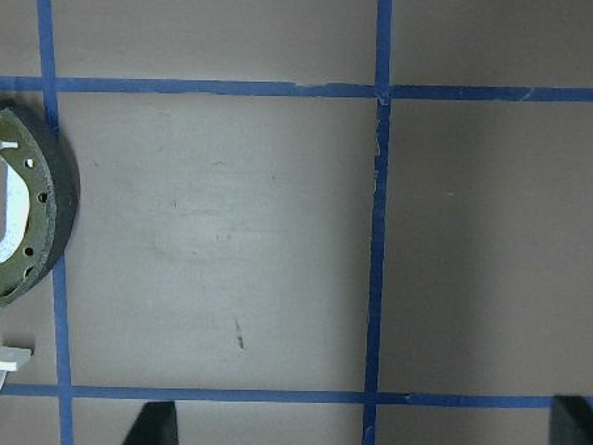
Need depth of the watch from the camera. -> There isn't a watch in this view.
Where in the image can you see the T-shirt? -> I don't see any T-shirt in this image.
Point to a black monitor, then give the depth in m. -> I can't tell, because I don't see any black monitor.
